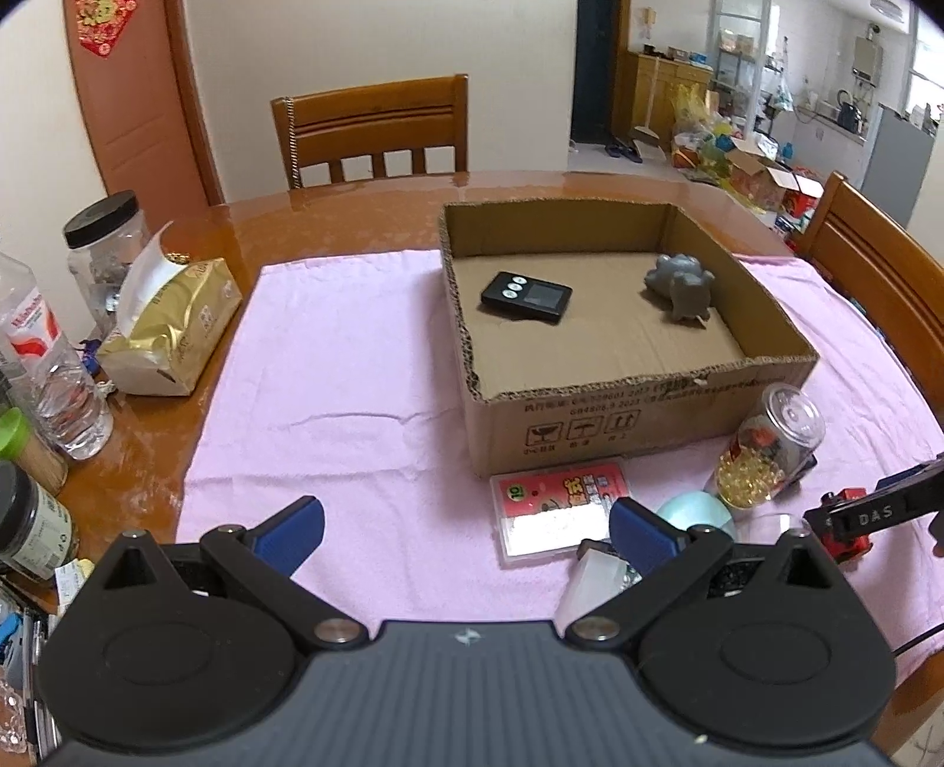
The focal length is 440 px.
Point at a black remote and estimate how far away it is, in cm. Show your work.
Pixel: (527, 297)
Edge pixels: (484, 288), (567, 307)
Size in pixels = sqrt((567 - 484)**2 + (307 - 288)**2) = 85 px
Physical size ~ 6.9 cm
Distance = focal length * physical size / size in pixels = 440 * 6.9 / 85 = 35.7 cm
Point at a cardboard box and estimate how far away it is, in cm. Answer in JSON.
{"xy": [649, 407], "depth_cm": 23.6}
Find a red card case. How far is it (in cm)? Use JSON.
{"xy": [558, 511], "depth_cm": 24.2}
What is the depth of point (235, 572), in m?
0.072
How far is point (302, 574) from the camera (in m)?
0.225
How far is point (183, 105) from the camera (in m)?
1.361
